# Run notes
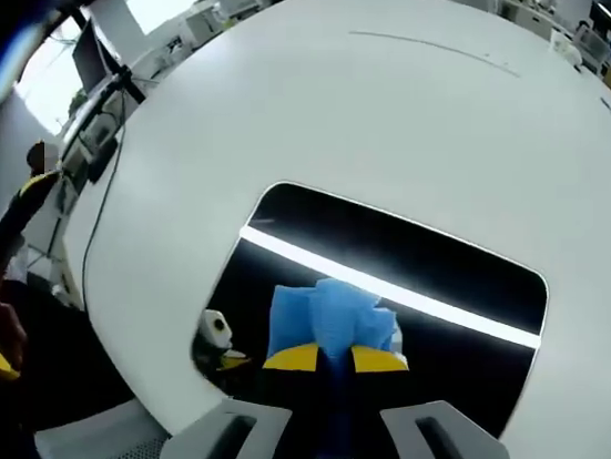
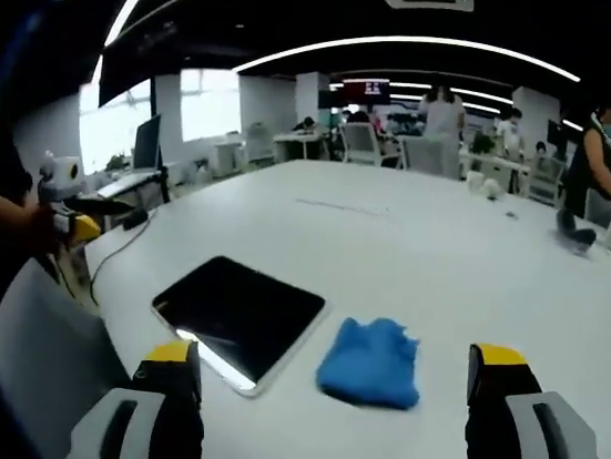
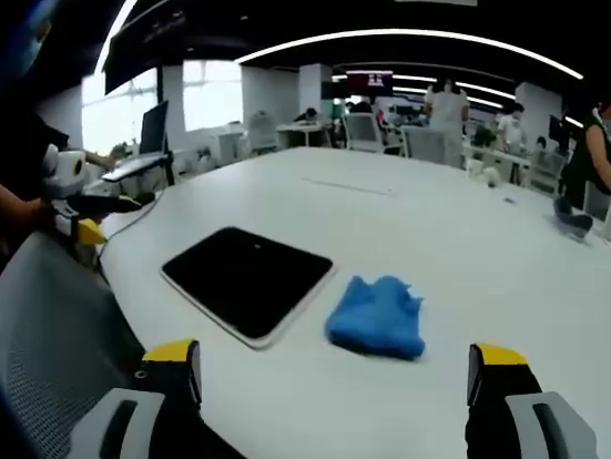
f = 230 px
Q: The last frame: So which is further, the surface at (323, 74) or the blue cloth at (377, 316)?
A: the surface at (323, 74)
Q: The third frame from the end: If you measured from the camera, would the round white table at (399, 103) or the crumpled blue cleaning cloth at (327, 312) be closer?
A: the crumpled blue cleaning cloth
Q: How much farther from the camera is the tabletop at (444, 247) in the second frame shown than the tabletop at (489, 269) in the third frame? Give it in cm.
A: 12.0 cm
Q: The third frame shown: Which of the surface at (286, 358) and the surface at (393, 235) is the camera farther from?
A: the surface at (393, 235)
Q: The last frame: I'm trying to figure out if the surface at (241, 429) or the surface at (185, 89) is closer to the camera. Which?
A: the surface at (241, 429)
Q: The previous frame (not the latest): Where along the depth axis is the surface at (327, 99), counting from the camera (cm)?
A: ~383.9 cm
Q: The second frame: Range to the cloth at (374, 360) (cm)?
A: ~19.2 cm
